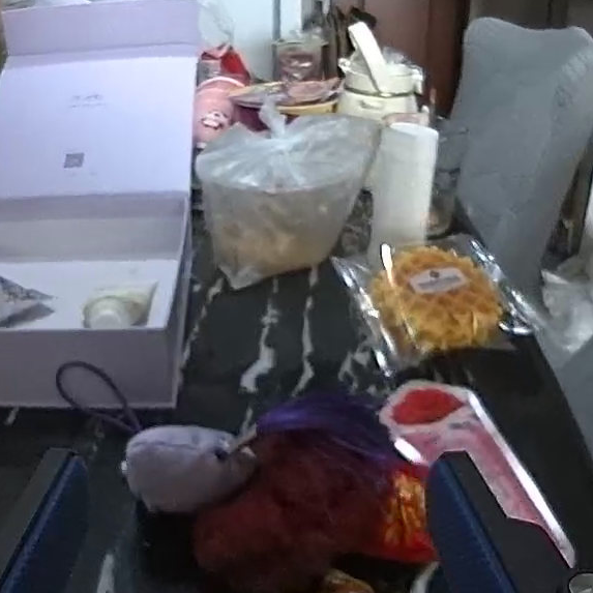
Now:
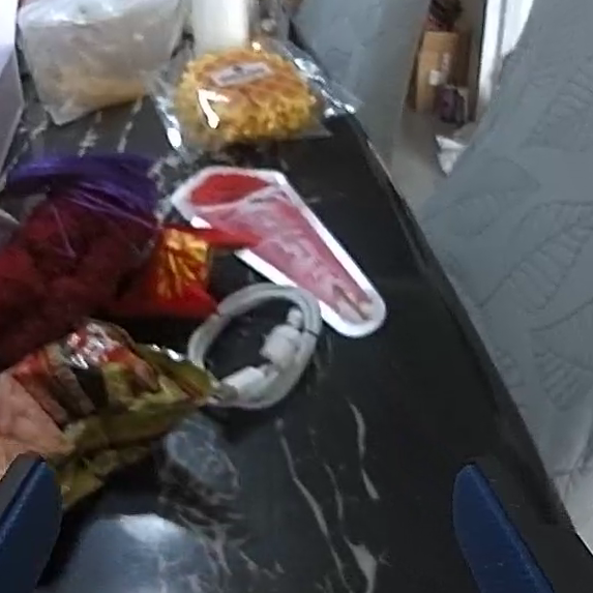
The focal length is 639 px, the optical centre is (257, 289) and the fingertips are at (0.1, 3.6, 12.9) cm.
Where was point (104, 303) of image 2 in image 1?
[342, 552]
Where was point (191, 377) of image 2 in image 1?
out of view
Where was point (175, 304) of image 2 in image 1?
[401, 552]
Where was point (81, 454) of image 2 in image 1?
out of view
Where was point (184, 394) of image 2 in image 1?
out of view
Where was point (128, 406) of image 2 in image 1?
out of view
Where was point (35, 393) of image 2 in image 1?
out of view
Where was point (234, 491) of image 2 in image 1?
out of view
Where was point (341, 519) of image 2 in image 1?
out of view
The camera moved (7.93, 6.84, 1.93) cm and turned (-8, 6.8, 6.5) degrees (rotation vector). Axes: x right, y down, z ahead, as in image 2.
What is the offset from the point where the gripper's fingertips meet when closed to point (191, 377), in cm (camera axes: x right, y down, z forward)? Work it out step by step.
Same point in image 1: out of view, so can't triangulate
Depth ≈ 20.6 cm
Right of the camera = (x - centre x) * depth / focal length = (191 - 257) * 20.6 / 639 = -2.1 cm
Down from the camera = (y - centre y) * depth / focal length = (377 - 289) * 20.6 / 639 = 2.8 cm
Offset = (right, down, depth) - fingertips = (-2.1, 2.8, 20.6) - (0.1, 3.6, 12.9) = (-2.2, -0.8, 7.7) cm
If I closed now, would that point be between the fingertips? no
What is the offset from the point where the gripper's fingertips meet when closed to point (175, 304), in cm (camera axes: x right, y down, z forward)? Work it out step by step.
Same point in image 1: (401, 552)
Lens distortion: too large to triangulate
Depth ≈ 27.2 cm
Right of the camera = (x - centre x) * depth / focal length = (175 - 257) * 27.2 / 639 = -3.5 cm
Down from the camera = (y - centre y) * depth / focal length = (304 - 289) * 27.2 / 639 = 0.6 cm
Offset = (right, down, depth) - fingertips = (-3.5, 0.6, 27.2) - (0.1, 3.6, 12.9) = (-3.6, -3.0, 14.3) cm
If I closed now, would that point be between the fingertips? no
